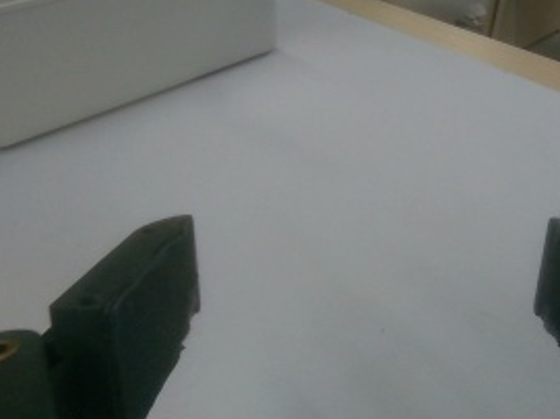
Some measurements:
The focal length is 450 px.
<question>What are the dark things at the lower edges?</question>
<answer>Gripper fingers</answer>
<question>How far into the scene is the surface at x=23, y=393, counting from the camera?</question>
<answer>55 millimetres.</answer>
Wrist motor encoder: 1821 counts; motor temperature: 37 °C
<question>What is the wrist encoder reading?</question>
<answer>The wrist motor encoder reads 1821 counts.</answer>
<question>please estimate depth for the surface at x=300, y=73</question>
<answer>402 millimetres.</answer>
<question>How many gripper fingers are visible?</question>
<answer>Two</answer>
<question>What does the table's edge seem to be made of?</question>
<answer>It seems to be made of light-coloured wood.</answer>
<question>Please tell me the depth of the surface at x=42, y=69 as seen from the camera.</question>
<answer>327 millimetres.</answer>
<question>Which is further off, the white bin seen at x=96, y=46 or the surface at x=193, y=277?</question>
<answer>The white bin seen at x=96, y=46.</answer>
